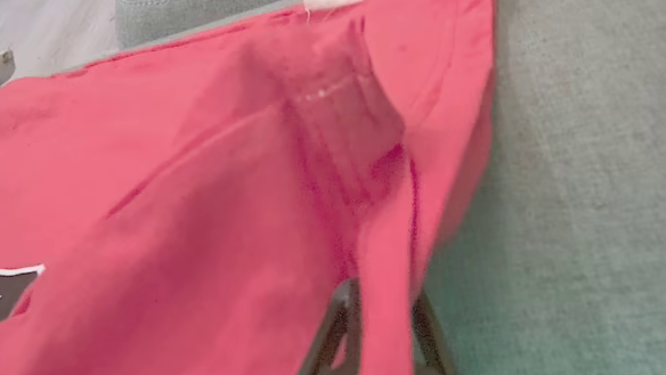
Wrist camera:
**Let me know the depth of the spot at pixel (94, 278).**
Maybe 12.7 cm.

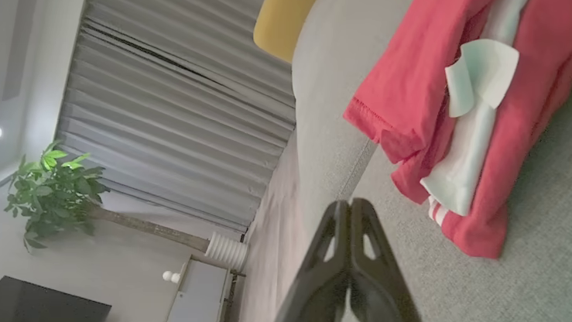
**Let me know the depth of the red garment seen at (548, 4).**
Maybe 14.3 cm.

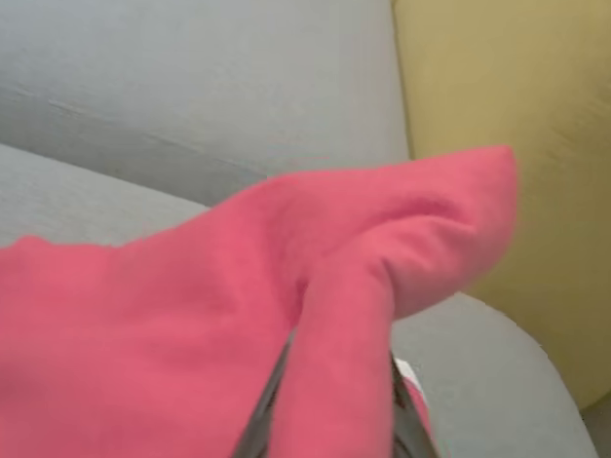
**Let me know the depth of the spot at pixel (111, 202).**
Maybe 33.4 cm.

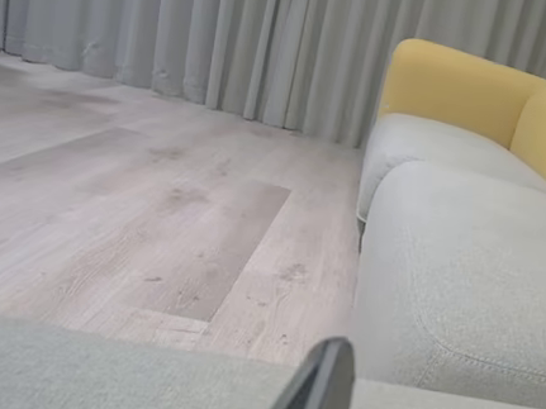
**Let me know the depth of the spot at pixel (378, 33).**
Maybe 362.6 cm.

